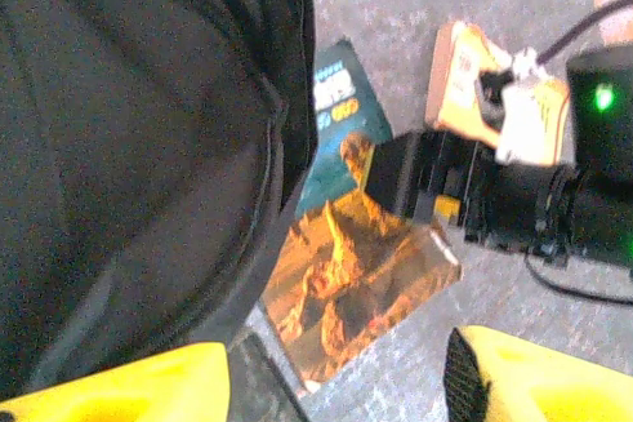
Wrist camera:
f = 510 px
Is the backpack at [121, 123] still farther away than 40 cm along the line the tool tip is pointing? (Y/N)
N
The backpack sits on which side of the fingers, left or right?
left
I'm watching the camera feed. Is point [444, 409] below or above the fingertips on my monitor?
below
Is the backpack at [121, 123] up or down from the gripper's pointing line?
down
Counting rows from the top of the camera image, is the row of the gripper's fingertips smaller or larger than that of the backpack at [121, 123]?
larger
